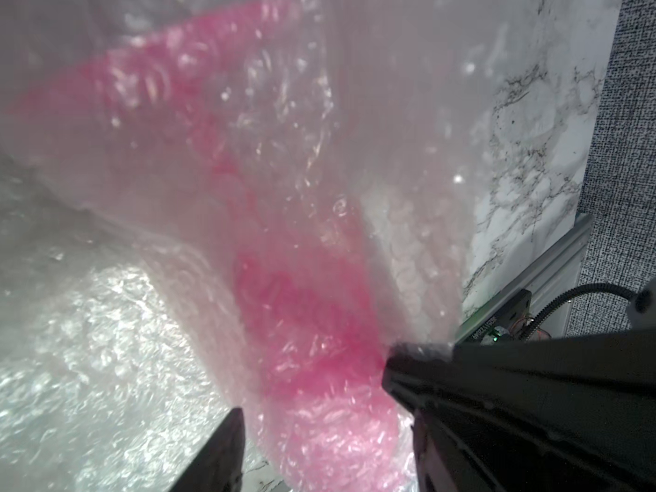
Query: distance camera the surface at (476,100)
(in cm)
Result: 23.5
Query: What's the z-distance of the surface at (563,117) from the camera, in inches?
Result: 13.0
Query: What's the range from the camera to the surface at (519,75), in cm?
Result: 25.8
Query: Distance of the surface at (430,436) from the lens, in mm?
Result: 74
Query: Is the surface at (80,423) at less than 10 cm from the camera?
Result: No
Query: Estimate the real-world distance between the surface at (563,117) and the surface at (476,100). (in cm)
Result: 16.6
